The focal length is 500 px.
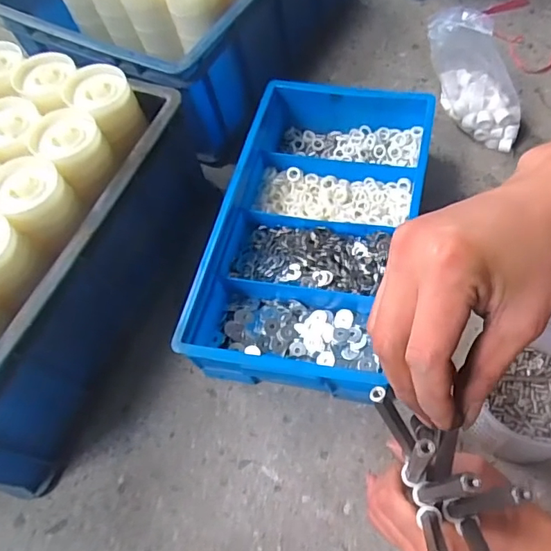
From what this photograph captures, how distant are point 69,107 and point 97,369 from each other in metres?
0.254

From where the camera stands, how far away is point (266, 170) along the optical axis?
0.597m

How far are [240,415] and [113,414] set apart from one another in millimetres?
130

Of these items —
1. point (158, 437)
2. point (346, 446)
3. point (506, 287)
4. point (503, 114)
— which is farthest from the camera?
point (503, 114)

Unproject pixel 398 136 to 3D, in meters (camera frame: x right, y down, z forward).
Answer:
(0.151, -0.165, 0.595)

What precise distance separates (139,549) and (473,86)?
0.615 metres

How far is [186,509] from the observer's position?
47.0 cm

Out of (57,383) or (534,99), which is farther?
(534,99)

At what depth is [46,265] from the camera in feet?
1.609

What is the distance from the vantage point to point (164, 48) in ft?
2.197

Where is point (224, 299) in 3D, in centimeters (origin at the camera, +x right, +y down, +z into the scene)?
(-4.9, 2.6, 53.0)

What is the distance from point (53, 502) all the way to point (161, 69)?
444 millimetres

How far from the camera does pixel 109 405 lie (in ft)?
1.760

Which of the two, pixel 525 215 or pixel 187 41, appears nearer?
pixel 525 215

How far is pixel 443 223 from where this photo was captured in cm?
22.6

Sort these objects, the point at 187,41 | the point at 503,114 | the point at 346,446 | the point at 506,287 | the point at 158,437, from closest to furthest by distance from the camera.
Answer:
the point at 506,287, the point at 346,446, the point at 158,437, the point at 503,114, the point at 187,41

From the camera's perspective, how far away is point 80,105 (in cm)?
51.1

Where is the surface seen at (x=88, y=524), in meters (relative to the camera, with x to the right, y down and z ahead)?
(-0.168, 0.230, 0.485)

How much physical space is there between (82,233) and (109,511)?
256mm

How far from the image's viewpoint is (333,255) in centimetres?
51.3

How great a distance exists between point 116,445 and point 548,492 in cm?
41.1

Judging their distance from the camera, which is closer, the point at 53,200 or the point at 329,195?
the point at 53,200

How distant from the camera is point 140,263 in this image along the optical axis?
22.93 inches
